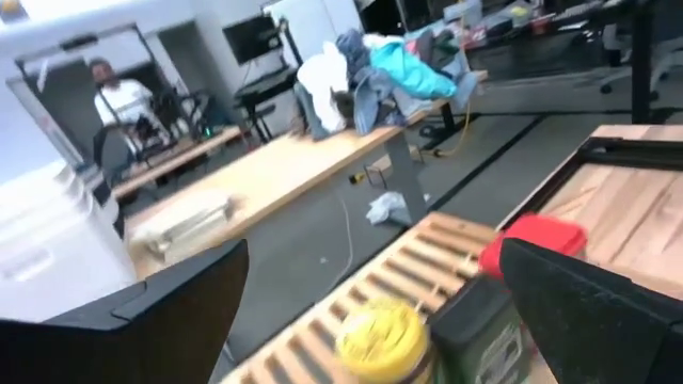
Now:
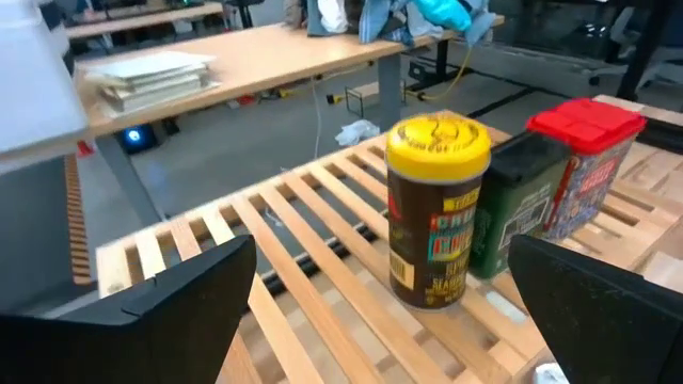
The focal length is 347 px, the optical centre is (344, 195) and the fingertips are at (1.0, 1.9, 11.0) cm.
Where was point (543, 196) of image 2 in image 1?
[509, 336]
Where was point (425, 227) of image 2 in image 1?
out of view
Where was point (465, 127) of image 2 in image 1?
[397, 318]
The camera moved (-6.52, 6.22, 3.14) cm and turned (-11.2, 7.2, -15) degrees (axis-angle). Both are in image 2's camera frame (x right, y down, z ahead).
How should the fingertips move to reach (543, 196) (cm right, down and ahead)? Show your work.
Same point in image 1: (509, 336)
Lens distortion: small
With the camera's turn undone = (509, 336) rotated by (11.2, -7.2, 15) degrees = (421, 286)
Disparity in x = 421 - 543 = -122 px
Pixels from centre = 421 - 344 = 77 px
Depth = (focal length × move right - pixels from centre × move ahead) / disparity = (347 × (-6.52) - 77 × 3.14) / (-122) = (-2262.44 - 241.78) / (-122) = -2504.22 / (-122) = 20.5 cm
Right of the camera = (x - centre x) × depth / focal length = (543 - 344) × 20.5 / 347 = 11.8 cm
Down from the camera = (y - centre y) × depth / focal length = (196 - 195) × 20.5 / 347 = 0.1 cm
From the fingertips = (right, down, depth) - fingertips = (11.8, 0.1, 20.5) - (1.0, 1.9, 11.0) = (10.8, -1.8, 9.5) cm
If I closed now, would that point be between the fingertips? no
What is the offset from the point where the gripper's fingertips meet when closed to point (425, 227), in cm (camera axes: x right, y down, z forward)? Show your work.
Same point in image 1: out of view, so can't triangulate
Estimated depth ≈ 17.1 cm
Right of the camera = (x - centre x) × depth / focal length = (425 - 344) × 17.1 / 347 = 4.0 cm
Down from the camera = (y - centre y) × depth / focal length = (227 - 195) × 17.1 / 347 = 1.6 cm
From the fingertips = (right, down, depth) - fingertips = (4.0, 1.6, 17.1) - (1.0, 1.9, 11.0) = (3.0, -0.3, 6.1) cm
If I closed now, would that point be between the fingertips? no
